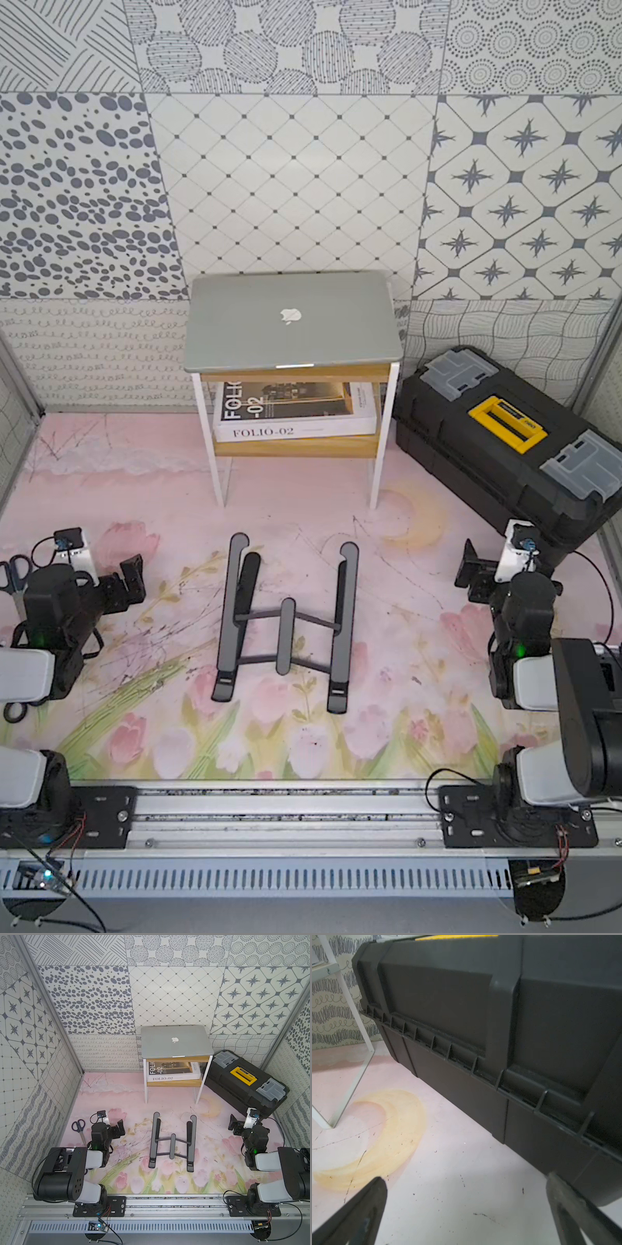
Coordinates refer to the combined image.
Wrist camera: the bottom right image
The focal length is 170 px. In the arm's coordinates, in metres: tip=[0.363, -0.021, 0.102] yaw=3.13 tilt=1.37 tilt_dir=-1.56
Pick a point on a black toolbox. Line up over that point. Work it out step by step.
Black toolbox: pixel (514, 1042)
Where the gripper would land: (474, 1235)
Gap right in the image ≈ 0.036 m
Gap up in the image ≈ 0.063 m
Image right, in the arm's axes = (cos(yaw), sin(yaw)) = (cos(3.13), sin(3.13)) = (-1.000, 0.012)
Image up, in the arm's axes = (-sin(yaw), cos(yaw)) = (-0.012, -1.000)
Move = gap right · image right + gap up · image up = 0.036 · (-1.000, 0.012) + 0.063 · (-0.012, -1.000) = (-0.037, -0.063) m
New position = tip + move = (0.363, -0.021) + (-0.037, -0.063) = (0.326, -0.084) m
Length of the move = √((-0.037)² + (-0.063)²) = 0.073 m
Lined up before the move (within 0.02 m)? 0.073 ≥ 0.02, so no
